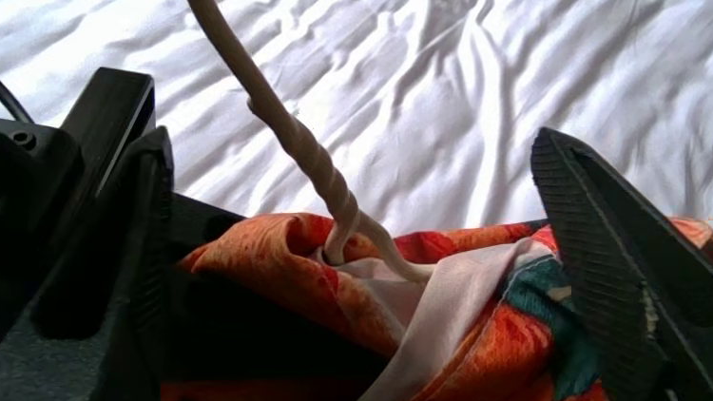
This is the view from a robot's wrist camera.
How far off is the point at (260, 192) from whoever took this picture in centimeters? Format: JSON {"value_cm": 47.2}
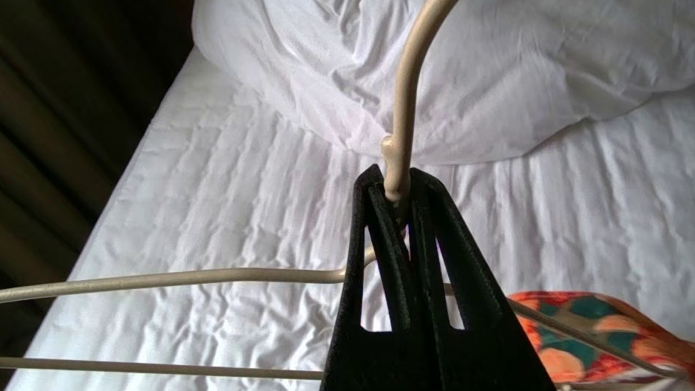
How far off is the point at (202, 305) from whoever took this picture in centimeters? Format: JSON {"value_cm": 78.2}
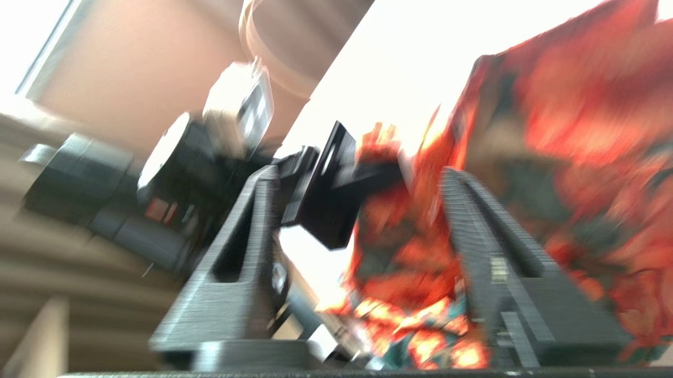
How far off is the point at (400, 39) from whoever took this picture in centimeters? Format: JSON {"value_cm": 76.0}
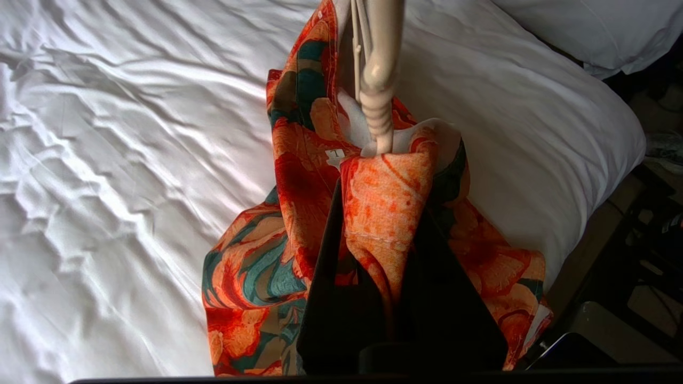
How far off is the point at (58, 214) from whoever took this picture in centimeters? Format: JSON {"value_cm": 37.7}
